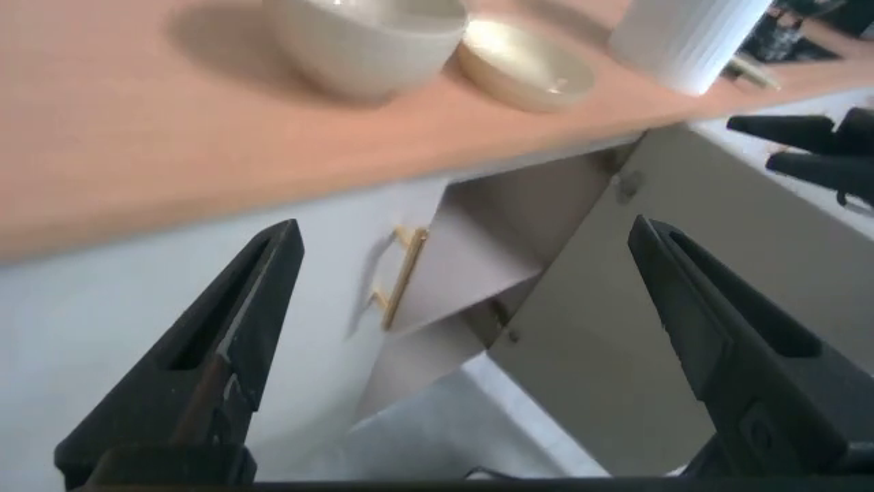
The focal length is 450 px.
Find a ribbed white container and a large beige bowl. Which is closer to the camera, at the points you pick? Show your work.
Ribbed white container: at (678, 38), depth ≈ 54.2 cm
Large beige bowl: at (369, 47), depth ≈ 25.3 cm
Comparison: 25.3 < 54.2
Closer: large beige bowl
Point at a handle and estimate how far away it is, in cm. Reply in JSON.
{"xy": [411, 238], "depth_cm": 37.2}
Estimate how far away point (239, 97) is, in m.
0.259
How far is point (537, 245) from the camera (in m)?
0.813
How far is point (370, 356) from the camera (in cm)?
54.1
